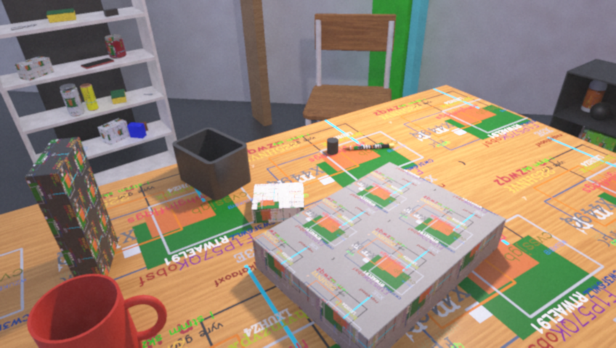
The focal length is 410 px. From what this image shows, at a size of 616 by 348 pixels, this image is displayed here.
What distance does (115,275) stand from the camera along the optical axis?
574mm

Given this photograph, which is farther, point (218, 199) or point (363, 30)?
point (363, 30)

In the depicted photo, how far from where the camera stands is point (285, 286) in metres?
0.525

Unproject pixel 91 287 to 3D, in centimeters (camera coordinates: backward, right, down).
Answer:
(-45.5, -23.9, 12.5)

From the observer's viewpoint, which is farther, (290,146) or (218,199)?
(290,146)

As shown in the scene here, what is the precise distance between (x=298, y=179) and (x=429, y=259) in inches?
12.49

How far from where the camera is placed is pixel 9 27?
187.3 centimetres

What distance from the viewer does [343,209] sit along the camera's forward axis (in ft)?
1.960

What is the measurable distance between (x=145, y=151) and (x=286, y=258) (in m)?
2.431

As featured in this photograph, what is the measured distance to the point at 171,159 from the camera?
258.6cm

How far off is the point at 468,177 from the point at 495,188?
0.050 meters

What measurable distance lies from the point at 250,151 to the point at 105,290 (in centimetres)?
44.7

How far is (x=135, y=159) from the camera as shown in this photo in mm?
2620

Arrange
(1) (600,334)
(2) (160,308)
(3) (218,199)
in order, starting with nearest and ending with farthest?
(2) (160,308), (1) (600,334), (3) (218,199)

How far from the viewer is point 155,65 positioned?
221.6 cm

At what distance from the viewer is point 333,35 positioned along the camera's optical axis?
2.201 meters

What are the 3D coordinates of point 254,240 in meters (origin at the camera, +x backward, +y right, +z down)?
(-0.547, -0.071, 0.088)
